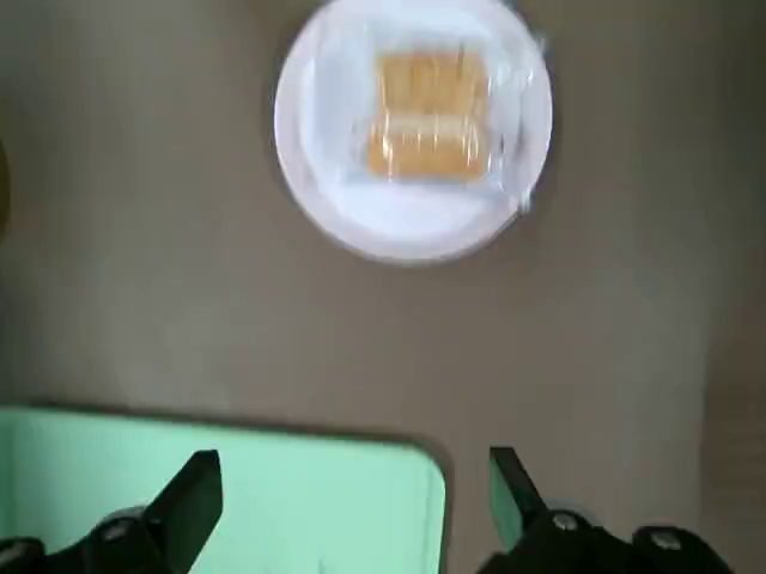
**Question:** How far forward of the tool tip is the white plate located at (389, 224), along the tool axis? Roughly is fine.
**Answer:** 19 cm forward.

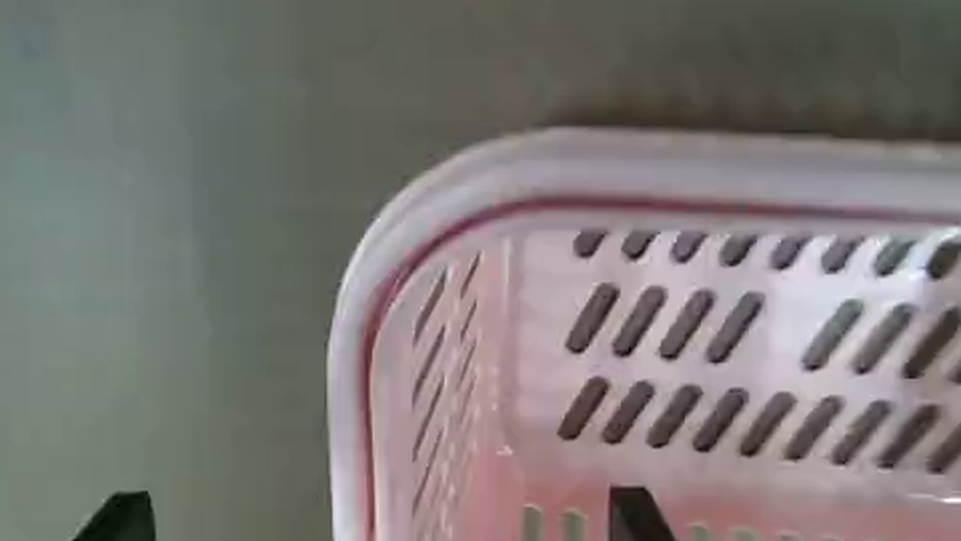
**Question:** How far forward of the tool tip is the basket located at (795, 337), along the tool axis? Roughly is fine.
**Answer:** 14 cm forward.

